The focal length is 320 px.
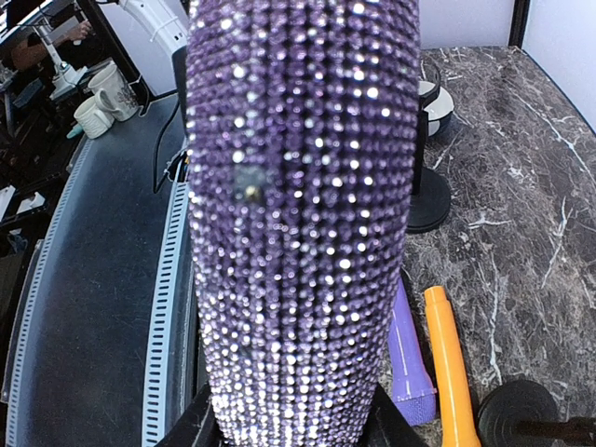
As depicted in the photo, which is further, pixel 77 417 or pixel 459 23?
pixel 459 23

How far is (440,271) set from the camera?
1.232ft

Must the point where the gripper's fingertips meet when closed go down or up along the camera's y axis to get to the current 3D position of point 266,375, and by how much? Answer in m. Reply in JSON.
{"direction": "up", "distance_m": 0.026}

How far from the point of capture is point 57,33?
0.60 m

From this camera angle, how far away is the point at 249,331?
0.165 feet

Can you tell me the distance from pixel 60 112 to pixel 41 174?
2.751 feet

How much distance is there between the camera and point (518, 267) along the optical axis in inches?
13.65

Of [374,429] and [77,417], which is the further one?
[77,417]

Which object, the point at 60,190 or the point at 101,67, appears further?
the point at 101,67

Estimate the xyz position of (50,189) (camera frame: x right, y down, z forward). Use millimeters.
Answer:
(-642, -94, 692)

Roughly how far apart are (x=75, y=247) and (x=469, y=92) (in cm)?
85.4

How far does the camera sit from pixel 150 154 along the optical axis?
2.104 feet

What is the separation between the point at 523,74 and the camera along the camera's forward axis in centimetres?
52.9

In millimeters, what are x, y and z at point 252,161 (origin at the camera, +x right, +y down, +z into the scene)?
(-5, -9, 44)

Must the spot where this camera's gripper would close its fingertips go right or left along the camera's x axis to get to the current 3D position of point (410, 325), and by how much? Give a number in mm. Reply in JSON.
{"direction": "right", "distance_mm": 133}

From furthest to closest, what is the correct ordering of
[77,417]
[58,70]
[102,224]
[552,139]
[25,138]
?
[25,138] > [58,70] > [102,224] > [552,139] > [77,417]

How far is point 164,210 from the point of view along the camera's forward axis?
538 millimetres

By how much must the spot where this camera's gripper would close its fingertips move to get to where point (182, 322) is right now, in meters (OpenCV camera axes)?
(-0.151, 0.086, 0.325)

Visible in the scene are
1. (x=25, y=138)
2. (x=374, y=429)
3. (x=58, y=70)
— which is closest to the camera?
(x=374, y=429)

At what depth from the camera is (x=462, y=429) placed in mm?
245

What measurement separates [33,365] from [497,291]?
0.78 meters

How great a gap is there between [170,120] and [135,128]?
0.473 ft

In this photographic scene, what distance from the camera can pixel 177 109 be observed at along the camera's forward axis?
70.9cm

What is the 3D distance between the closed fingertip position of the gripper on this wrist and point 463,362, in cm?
31.6

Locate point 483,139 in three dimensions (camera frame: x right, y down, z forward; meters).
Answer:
(0.332, -0.145, 0.463)

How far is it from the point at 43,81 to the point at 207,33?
337.2 cm

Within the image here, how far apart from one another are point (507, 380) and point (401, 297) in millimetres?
172
